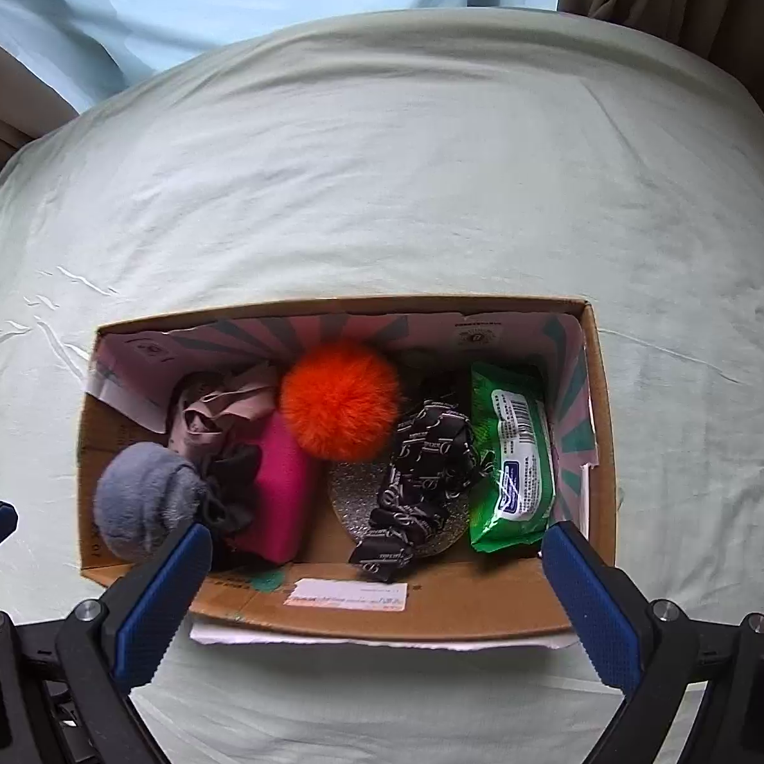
<question>what is distance between the green wipes pack located at (509, 504) and the cardboard box located at (460, 594)
Answer in cm.</question>
<answer>roughly 5.5 cm</answer>
<question>Does the width of the orange pompom exceed 4 cm?</question>
<answer>yep</answer>
<question>Work out how far the black patterned cloth is from the camera's viewpoint. Answer in cm.</question>
<answer>roughly 20.3 cm</answer>
